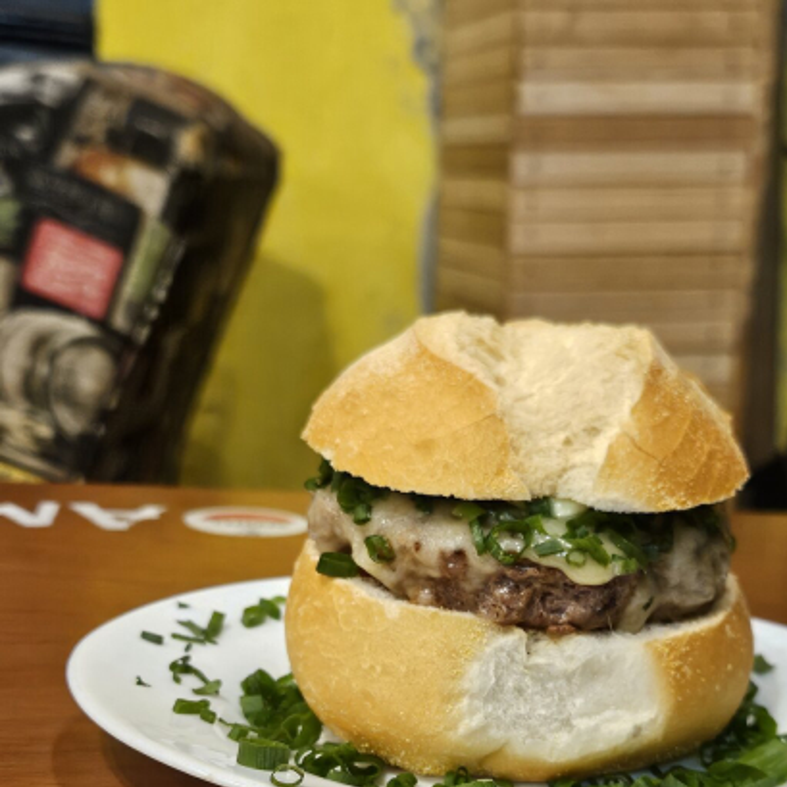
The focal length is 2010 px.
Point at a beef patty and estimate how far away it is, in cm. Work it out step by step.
Location: (524, 582)
Edges: (308, 532), (716, 597)
Size in pixels = √((716 − 308)² + (597 − 532)²) = 413 px
True size ≈ 9.3 cm
Depth = focal length × true size ÷ size in pixels = 2010 × 9.3 ÷ 413 = 45.3 cm
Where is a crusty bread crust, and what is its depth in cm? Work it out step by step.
Location: (508, 684)
Edges: (293, 664), (739, 699)
Size in pixels = √((739 − 293)² + (699 − 664)²) = 447 px
True size ≈ 10.0 cm
Depth = focal length × true size ÷ size in pixels = 2010 × 10.0 ÷ 447 = 45.0 cm
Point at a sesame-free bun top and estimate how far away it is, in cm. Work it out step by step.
Location: (528, 416)
Edges: (320, 401), (732, 435)
Size in pixels = √((732 − 320)² + (435 − 401)²) = 413 px
True size ≈ 9.4 cm
Depth = focal length × true size ÷ size in pixels = 2010 × 9.4 ÷ 413 = 45.7 cm
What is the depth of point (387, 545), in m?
0.458
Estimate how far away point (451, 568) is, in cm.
45.0
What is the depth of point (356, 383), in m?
0.471
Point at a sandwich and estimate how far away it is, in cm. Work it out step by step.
Location: (518, 555)
Edges: (453, 312), (583, 774)
Size in pixels = √((583 − 453)² + (774 − 312)²) = 480 px
True size ≈ 10.8 cm
Depth = focal length × true size ÷ size in pixels = 2010 × 10.8 ÷ 480 = 45.2 cm
